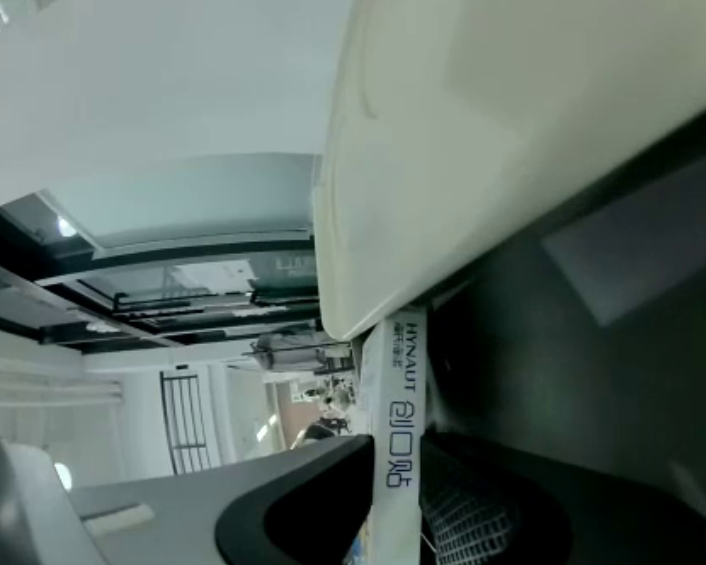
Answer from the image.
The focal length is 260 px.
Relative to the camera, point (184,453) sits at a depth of 365 centimeters.
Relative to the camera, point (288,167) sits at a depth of 97 centimeters.
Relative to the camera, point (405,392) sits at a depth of 10 centimeters.
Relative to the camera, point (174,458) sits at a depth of 360 centimeters.
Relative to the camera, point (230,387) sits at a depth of 403 centimeters.
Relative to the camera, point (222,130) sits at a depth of 40 centimeters.
